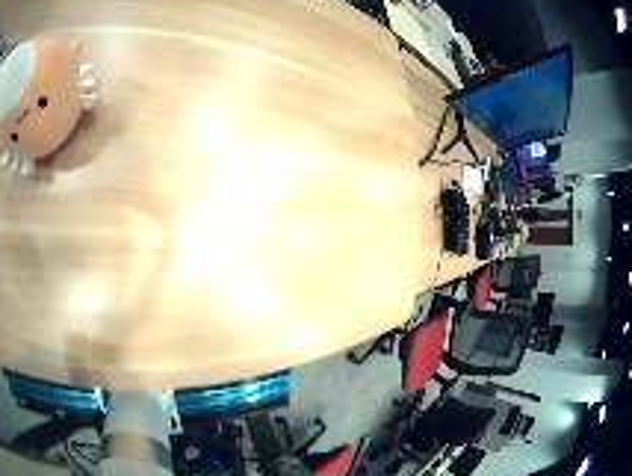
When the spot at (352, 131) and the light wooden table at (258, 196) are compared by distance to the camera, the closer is the light wooden table at (258, 196).
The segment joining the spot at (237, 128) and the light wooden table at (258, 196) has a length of 0.094 metres.
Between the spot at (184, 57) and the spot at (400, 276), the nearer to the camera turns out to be the spot at (184, 57).
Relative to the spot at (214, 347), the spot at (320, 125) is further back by 0.061 metres.
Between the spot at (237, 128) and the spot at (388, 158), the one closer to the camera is the spot at (237, 128).
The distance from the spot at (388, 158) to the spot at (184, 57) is 0.394 metres.
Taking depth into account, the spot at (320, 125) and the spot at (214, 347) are 0.354 metres apart.
